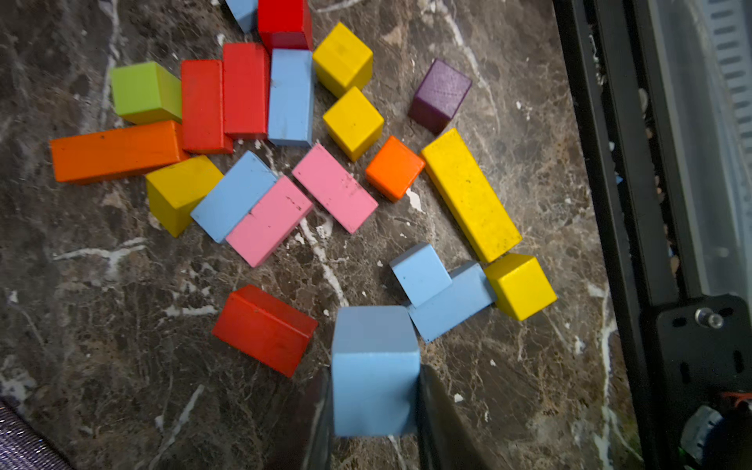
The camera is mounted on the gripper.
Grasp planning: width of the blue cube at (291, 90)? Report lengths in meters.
approx. 0.031 m
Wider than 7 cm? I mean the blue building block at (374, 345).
no
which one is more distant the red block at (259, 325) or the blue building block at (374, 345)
the red block
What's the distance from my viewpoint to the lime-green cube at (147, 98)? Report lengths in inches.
approx. 6.7 in
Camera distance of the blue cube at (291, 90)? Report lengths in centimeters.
approx. 18.5 cm
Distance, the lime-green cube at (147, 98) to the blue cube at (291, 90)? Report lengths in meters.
approx. 0.091 m
